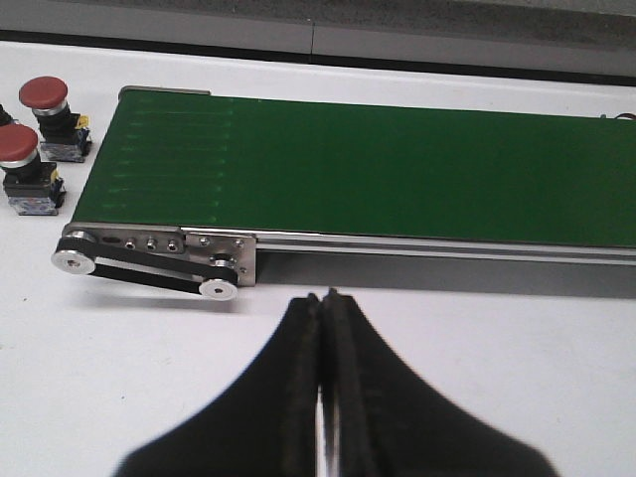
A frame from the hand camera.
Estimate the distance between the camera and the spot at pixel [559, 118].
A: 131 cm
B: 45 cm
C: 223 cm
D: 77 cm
B: 45 cm

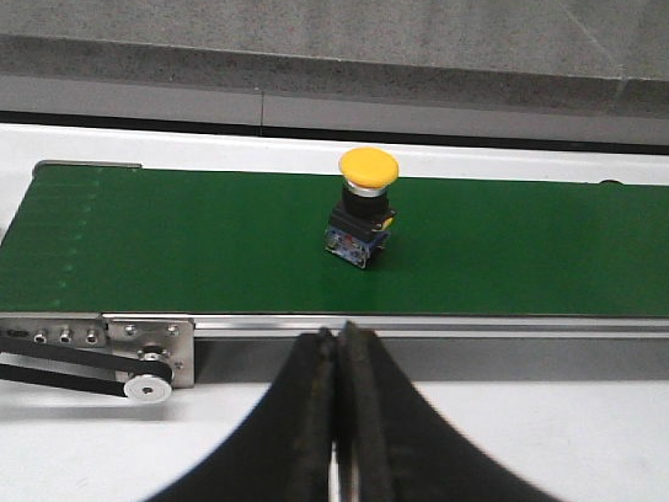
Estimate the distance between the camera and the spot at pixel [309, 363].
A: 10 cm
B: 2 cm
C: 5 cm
A: 10 cm

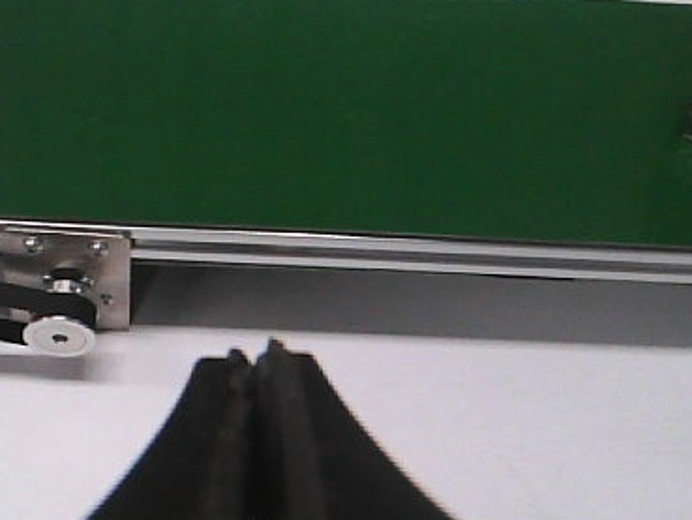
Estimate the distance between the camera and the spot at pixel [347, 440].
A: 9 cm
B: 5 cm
A: 9 cm

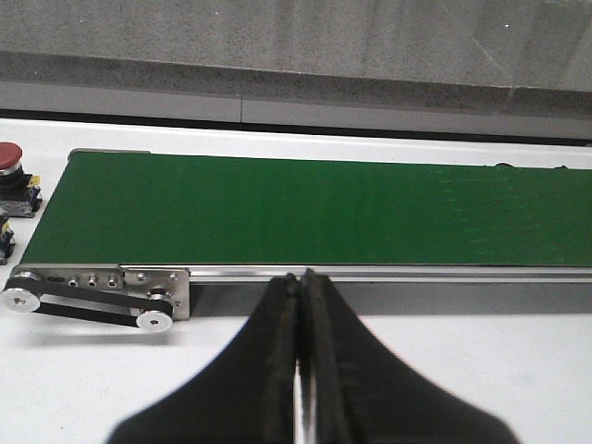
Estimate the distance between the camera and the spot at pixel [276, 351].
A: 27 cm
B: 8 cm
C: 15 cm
B: 8 cm

